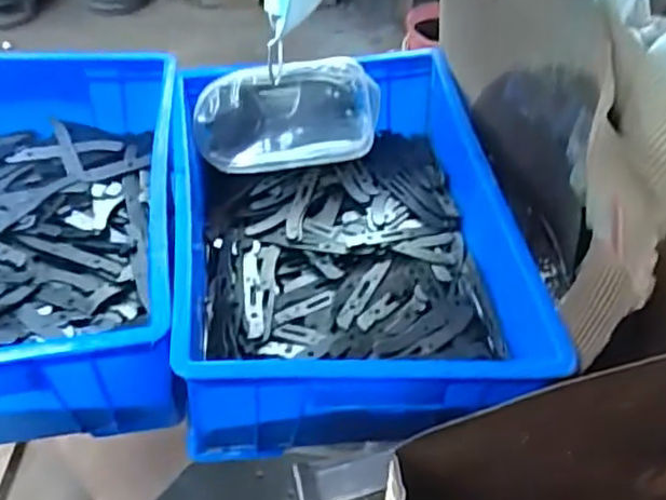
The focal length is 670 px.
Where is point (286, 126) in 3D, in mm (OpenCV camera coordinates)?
(-51, -136, 743)

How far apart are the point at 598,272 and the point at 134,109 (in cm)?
54.9

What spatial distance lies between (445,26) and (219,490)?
0.879m

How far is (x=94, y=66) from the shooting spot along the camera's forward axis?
2.440 ft

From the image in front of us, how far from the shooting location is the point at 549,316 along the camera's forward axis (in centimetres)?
56.4

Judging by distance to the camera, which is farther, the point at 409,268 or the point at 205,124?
the point at 205,124

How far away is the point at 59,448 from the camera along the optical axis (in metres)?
1.058

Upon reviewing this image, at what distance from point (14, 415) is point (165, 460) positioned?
1.816ft

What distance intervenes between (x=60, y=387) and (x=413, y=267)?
32.9 centimetres

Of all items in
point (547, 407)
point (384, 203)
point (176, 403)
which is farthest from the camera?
point (384, 203)

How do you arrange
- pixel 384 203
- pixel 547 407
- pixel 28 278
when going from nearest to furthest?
pixel 547 407
pixel 28 278
pixel 384 203

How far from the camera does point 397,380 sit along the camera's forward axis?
0.491m

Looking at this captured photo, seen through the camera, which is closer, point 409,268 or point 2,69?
point 409,268

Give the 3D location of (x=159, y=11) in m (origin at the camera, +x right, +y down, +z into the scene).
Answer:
(-0.537, -0.737, 2.082)

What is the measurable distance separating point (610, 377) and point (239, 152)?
0.479 meters

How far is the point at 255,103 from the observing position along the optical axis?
2.404 ft

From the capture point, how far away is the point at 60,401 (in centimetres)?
53.7

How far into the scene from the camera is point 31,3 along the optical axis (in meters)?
2.005

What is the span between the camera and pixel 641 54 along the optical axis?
1.462ft

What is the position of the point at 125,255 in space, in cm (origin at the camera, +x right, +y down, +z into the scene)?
(-20.9, 0.5, 68.6)

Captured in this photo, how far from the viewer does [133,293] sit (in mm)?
657

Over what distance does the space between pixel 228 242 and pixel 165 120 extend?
135 mm

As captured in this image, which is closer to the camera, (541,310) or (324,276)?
(541,310)
